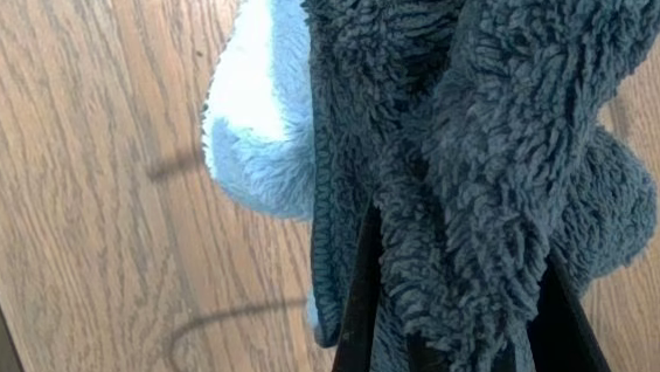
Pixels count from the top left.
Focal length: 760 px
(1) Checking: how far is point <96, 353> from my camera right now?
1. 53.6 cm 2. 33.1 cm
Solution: 1.
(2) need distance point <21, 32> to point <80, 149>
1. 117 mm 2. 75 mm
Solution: 2.
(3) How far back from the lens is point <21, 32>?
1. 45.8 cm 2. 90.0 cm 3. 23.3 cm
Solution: 1.
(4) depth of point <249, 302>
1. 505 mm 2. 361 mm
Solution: 1.
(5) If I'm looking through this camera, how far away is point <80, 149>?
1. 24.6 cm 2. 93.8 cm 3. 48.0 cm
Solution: 3.
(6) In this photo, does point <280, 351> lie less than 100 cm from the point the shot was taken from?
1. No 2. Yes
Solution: 2.
